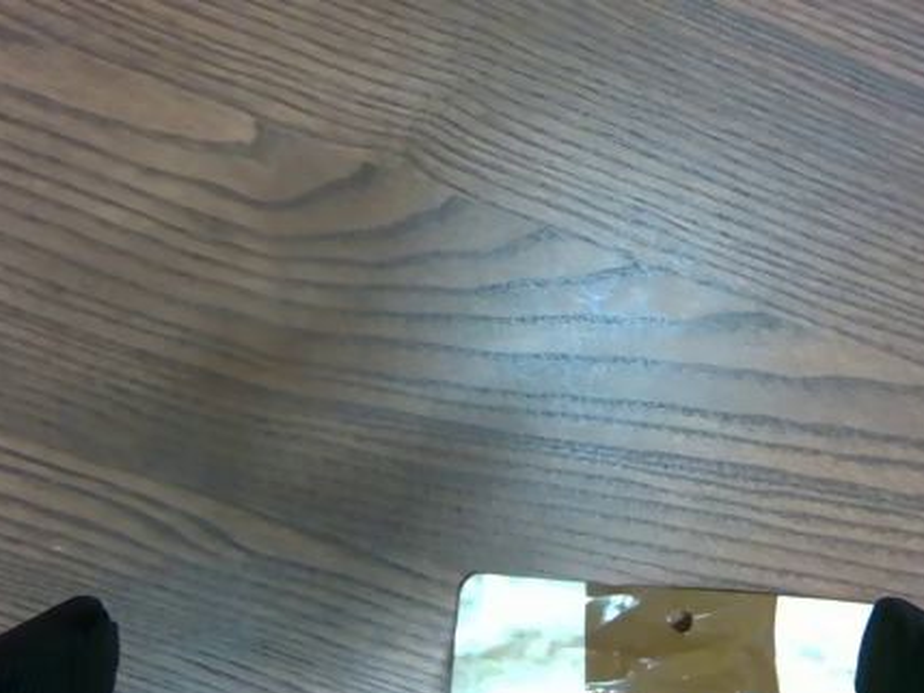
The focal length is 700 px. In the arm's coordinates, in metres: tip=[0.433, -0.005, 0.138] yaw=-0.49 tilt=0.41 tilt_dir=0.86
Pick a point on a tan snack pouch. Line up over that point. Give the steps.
Tan snack pouch: at (627, 681)
Spot straight below the gripper: (434, 464)
Offset right in the picture: about 0.071 m
Offset up in the picture: about -0.079 m
Picture right, in the arm's axes = (cos(yaw), sin(yaw)) = (cos(-0.49), sin(-0.49)) = (0.882, -0.471)
Picture up, in the arm's axes = (-sin(yaw), cos(yaw)) = (0.471, 0.882)
Move = offset right * picture right + offset up * picture up = 0.071 * (0.882, -0.471) + (-0.079) * (0.471, 0.882) = (0.025, -0.103) m
New position = tip + move = (0.433, -0.005) + (0.025, -0.103) = (0.458, -0.108) m
Length of the move = sqrt(0.025^2 + (-0.103)^2) = 0.106 m
Lined up to begin with (within 0.02 m)? 0.106 >= 0.02, so no
